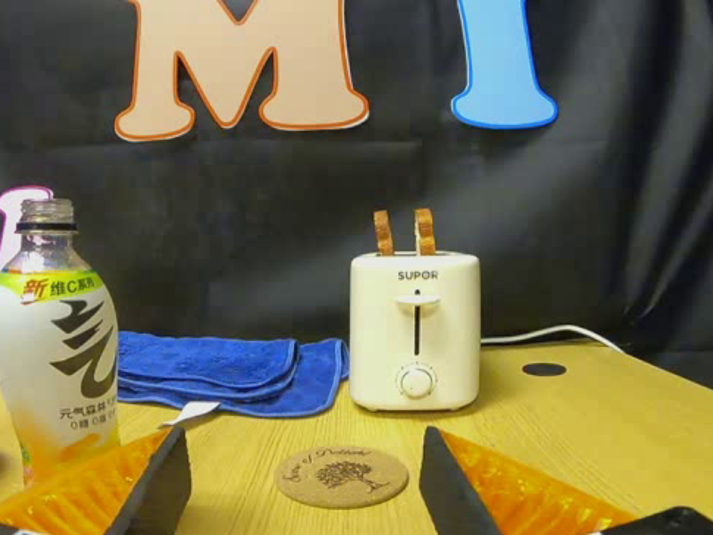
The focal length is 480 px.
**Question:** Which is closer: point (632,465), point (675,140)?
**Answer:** Point (632,465)

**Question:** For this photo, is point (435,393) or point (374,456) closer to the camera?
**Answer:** Point (374,456)

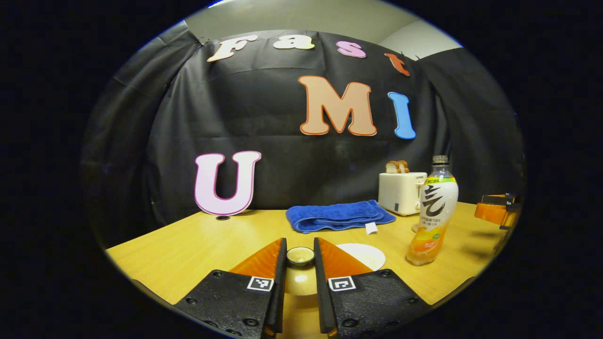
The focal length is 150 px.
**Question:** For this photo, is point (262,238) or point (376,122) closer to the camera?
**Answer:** Point (262,238)

